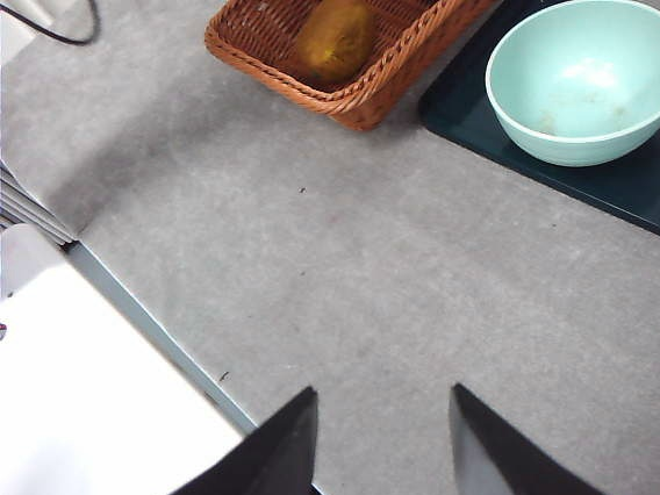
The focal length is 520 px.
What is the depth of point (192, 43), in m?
0.557
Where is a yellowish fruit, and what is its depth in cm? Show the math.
Pixel: (334, 38)
Edges: (296, 41), (373, 41)
Size in the image = 373 - 296 = 77 px
Physical size ≈ 6.4 cm
Depth = focal length × physical size / size in the image = 520 × 6.4 / 77 = 43.2 cm
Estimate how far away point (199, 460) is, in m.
0.347
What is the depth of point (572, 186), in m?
0.355
